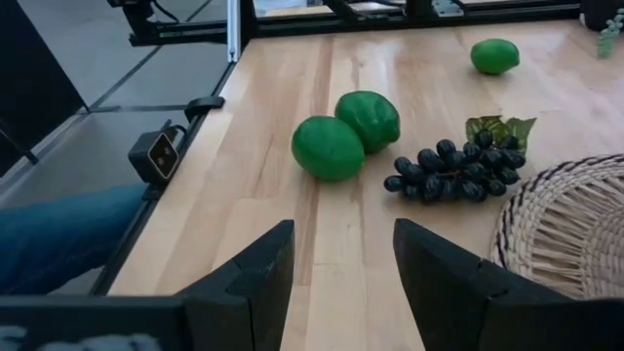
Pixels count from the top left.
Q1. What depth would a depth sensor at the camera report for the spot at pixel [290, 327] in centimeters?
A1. 24.5

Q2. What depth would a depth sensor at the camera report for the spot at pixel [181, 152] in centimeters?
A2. 41.7

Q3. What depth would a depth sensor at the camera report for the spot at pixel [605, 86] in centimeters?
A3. 43.4

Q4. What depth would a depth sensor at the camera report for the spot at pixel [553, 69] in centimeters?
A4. 47.8

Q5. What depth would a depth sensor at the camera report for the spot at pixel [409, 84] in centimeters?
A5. 48.6

